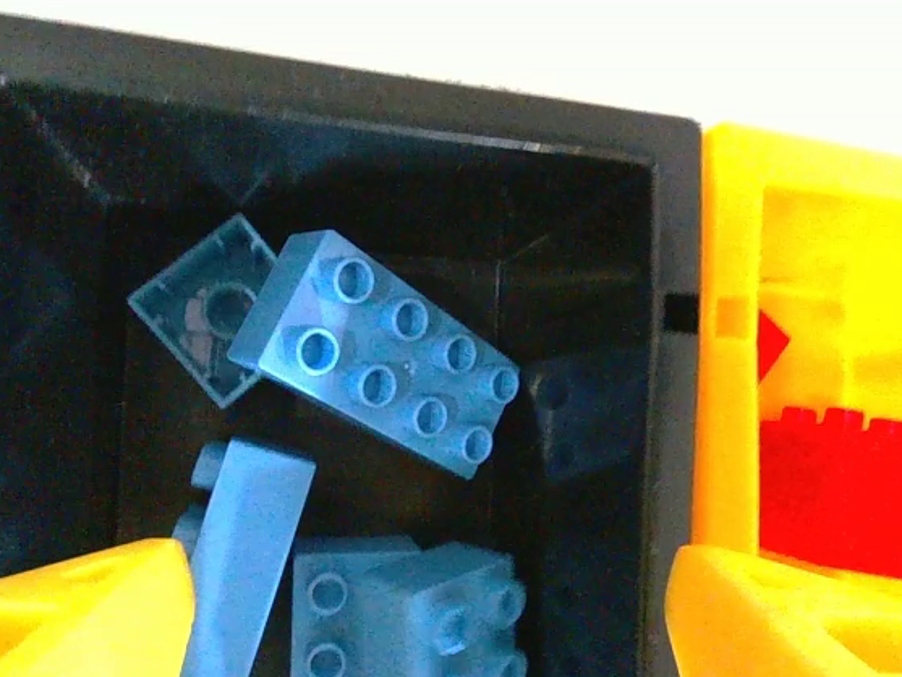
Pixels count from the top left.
After a horizontal mirror of the image, is the red lego @ (841, 486) found to the right or left of the blue lego @ (337, 329)? Left
Reading the scene left to right like a line of text, which comes first, the red lego @ (841, 486) or the blue lego @ (337, 329)? The blue lego
